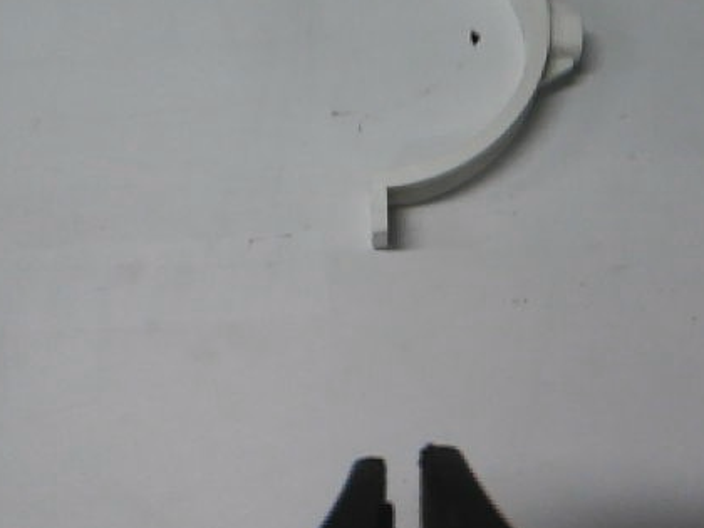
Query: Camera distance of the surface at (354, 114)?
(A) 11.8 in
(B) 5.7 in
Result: A
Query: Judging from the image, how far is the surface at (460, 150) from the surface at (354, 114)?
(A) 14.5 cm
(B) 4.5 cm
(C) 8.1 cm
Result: B
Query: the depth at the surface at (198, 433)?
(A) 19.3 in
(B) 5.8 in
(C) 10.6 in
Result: C
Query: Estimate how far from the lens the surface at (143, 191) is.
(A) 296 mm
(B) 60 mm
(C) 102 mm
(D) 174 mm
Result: A
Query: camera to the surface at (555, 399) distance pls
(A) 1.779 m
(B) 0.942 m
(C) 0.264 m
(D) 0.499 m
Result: C
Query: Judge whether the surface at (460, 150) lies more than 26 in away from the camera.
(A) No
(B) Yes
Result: A
